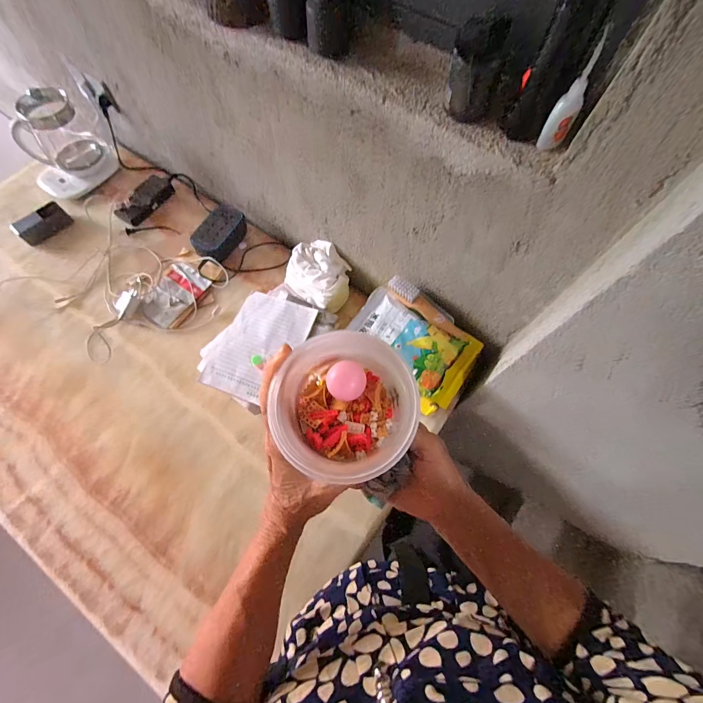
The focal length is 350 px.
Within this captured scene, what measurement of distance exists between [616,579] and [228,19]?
59.52 inches

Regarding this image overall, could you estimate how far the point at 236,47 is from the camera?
0.588 m

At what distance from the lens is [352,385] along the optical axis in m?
0.267

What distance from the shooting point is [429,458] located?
0.314m

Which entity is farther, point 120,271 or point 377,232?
point 120,271

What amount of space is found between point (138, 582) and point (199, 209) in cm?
92.8

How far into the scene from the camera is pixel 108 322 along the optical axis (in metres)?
0.870

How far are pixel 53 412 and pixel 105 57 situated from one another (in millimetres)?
878

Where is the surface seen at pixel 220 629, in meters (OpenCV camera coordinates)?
(-0.099, 0.209, 0.262)

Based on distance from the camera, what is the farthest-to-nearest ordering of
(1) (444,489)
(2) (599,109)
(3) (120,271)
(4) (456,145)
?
(3) (120,271) > (4) (456,145) > (2) (599,109) > (1) (444,489)

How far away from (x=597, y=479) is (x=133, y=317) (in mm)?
1142

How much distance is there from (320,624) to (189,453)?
49.4cm

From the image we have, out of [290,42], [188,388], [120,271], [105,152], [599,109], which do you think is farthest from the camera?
[105,152]

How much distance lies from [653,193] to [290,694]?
0.588 meters

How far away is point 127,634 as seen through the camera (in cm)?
62.9

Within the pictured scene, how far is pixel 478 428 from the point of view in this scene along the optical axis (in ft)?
3.572

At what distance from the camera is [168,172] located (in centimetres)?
108.2

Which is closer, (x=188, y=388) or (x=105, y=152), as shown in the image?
(x=188, y=388)

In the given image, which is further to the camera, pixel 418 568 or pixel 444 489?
pixel 418 568

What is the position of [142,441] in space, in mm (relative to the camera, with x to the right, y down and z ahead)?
(-458, 198, 763)

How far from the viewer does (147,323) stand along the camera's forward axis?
87.1 centimetres

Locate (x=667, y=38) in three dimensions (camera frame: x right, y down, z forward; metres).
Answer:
(0.274, -0.271, 0.301)

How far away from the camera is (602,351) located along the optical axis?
45.6 centimetres
